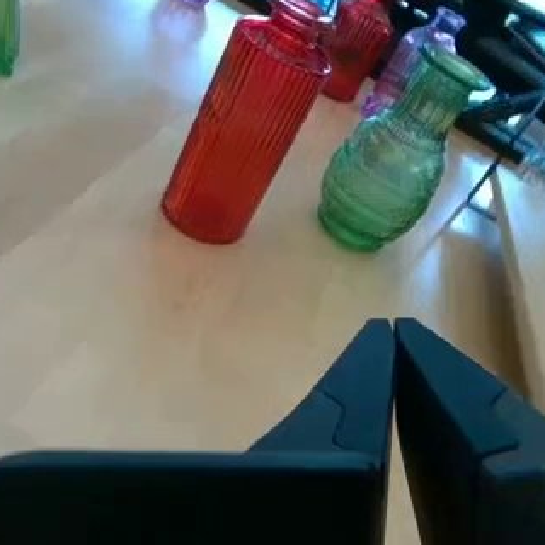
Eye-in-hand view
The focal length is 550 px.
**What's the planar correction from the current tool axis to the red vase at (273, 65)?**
left: 4.0cm, up: 4.6cm

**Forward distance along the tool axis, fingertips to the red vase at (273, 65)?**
about 17.3cm

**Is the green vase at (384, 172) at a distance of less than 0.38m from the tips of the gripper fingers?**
yes

